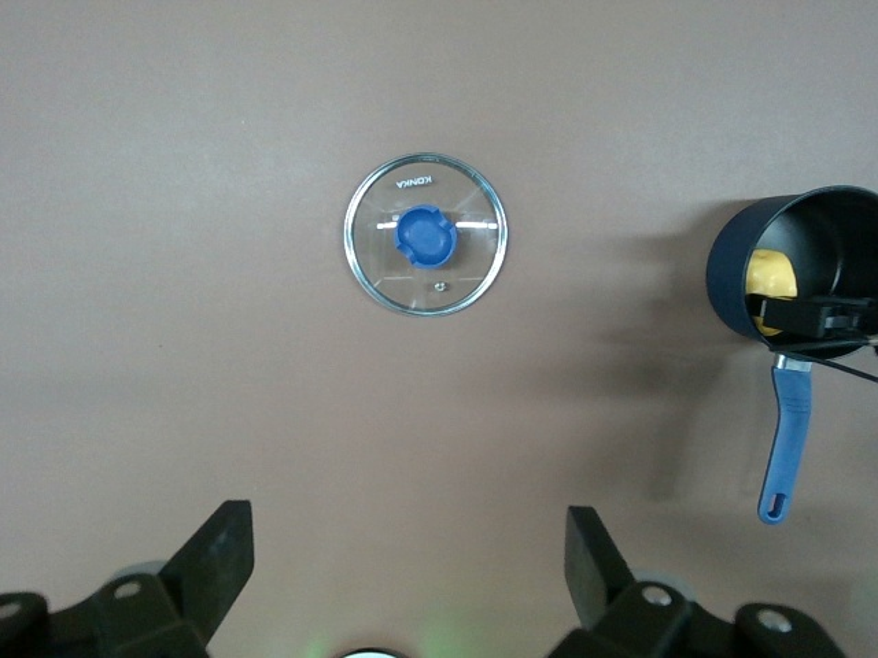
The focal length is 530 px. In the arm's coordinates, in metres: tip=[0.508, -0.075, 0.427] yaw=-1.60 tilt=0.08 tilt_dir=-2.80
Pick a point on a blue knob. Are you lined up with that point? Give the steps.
Blue knob: at (425, 236)
Going straight down, the gripper lands at: (422, 326)
Offset right in the picture ≈ 0.006 m
Offset up in the picture ≈ 0.098 m
Picture right, in the arm's axes = (cos(yaw), sin(yaw)) = (cos(-1.60), sin(-1.60)) = (-0.029, -1.000)
Picture up, in the arm's axes = (-sin(yaw), cos(yaw)) = (1.000, -0.029)
Move = offset right × picture right + offset up × picture up = 0.006 × (-0.029, -1.000) + 0.098 × (1.000, -0.029) = (0.098, -0.009) m
New position = tip + move = (0.508, -0.075) + (0.098, -0.009) = (0.606, -0.084) m
Distance to move = √(0.098² + (-0.009)²) = 0.098 m
Lined up (within 0.02 m)? 0.098 ≥ 0.02, so no
